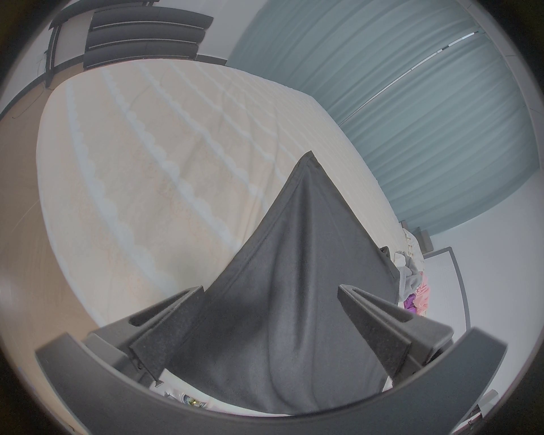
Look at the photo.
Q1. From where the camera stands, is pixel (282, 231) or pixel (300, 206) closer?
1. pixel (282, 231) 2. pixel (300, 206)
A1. 1

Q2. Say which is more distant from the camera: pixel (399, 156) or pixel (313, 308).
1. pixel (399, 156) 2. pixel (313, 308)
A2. 1

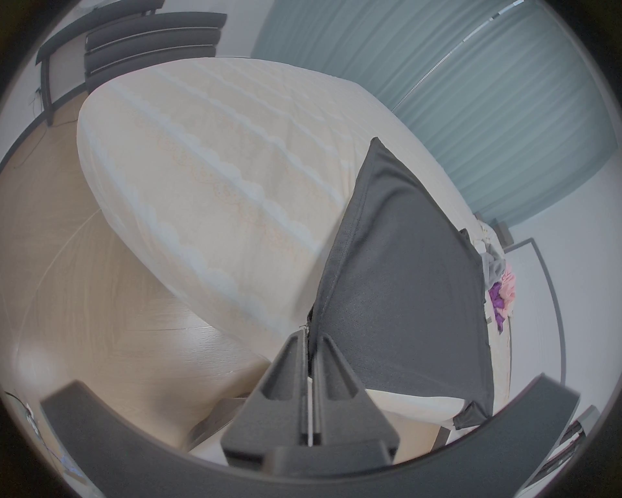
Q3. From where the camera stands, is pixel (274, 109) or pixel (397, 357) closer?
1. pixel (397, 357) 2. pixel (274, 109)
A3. 1

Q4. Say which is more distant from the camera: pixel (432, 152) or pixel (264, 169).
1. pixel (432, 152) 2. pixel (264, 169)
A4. 1

